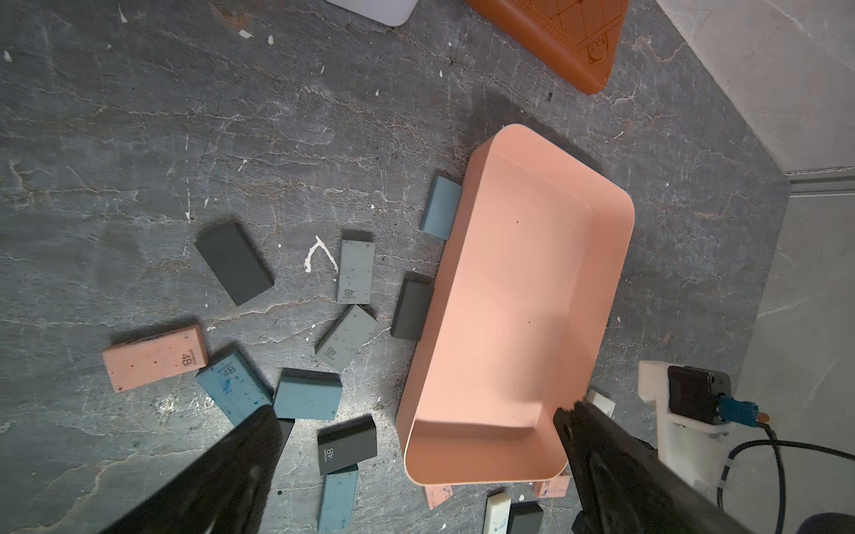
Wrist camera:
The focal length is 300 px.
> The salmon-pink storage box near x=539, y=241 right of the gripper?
yes
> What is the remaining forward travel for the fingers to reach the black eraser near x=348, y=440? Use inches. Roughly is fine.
3
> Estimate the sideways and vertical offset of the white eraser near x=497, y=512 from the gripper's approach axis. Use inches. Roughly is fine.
right by 3, then down by 10
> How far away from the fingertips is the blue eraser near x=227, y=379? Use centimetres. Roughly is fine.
16
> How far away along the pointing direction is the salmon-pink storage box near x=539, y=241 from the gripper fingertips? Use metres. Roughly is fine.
0.21
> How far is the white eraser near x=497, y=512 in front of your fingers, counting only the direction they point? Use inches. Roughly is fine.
4
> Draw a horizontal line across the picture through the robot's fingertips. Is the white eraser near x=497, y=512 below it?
yes
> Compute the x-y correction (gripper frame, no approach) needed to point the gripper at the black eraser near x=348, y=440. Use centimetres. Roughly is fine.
left by 6, then down by 13
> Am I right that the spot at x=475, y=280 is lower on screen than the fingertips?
no
